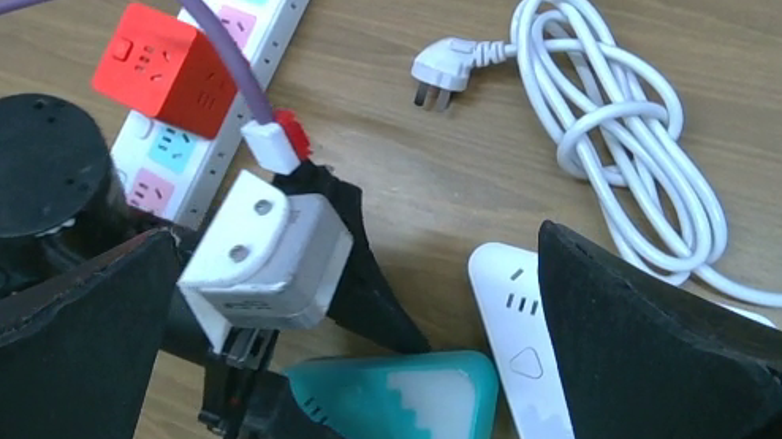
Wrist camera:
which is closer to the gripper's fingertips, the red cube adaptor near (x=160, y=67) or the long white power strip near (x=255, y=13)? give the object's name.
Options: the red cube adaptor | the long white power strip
the red cube adaptor
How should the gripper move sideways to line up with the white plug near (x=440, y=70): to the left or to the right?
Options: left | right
right
